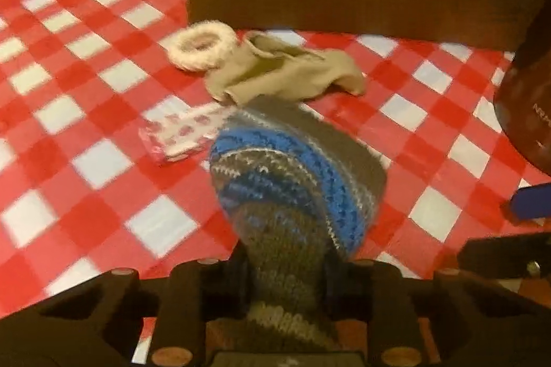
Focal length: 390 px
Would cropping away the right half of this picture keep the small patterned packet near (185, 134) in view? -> yes
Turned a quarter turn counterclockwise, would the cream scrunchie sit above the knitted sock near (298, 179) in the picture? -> no
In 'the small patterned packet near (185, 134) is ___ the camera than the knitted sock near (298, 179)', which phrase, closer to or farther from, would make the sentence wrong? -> closer to
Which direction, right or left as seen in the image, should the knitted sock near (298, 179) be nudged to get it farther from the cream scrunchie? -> right
